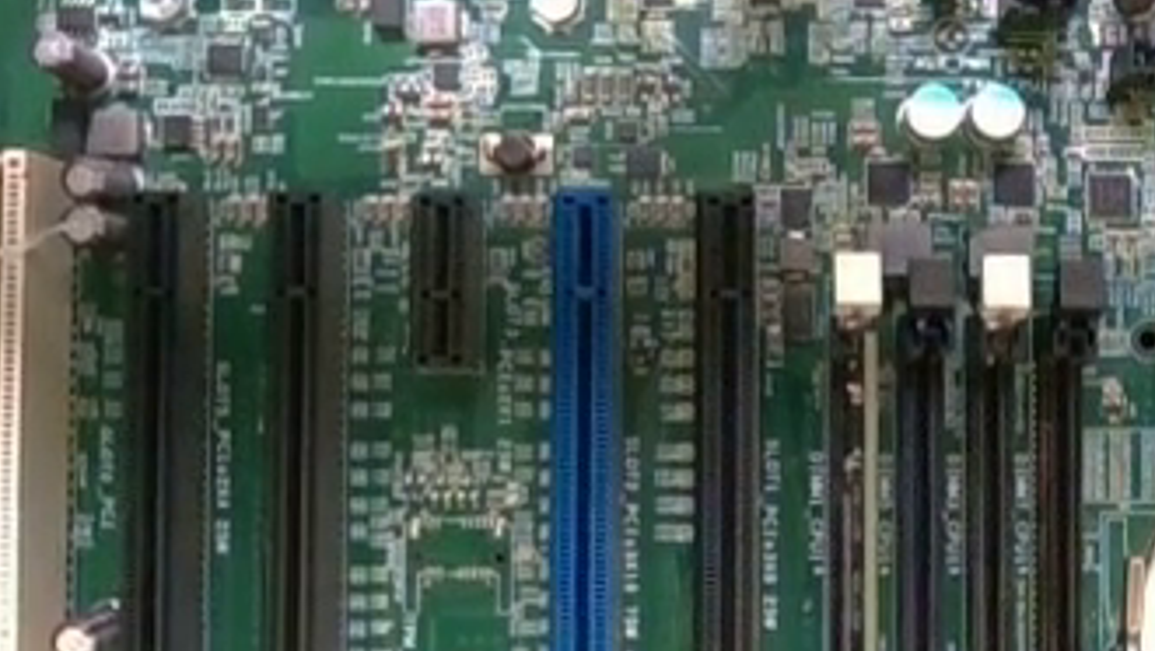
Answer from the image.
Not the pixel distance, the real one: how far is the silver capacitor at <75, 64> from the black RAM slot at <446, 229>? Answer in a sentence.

The distance of the silver capacitor at <75, 64> from the black RAM slot at <446, 229> is about 2.3 inches.

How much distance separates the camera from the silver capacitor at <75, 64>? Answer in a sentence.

From the lens, the silver capacitor at <75, 64> is about 7.8 inches away.

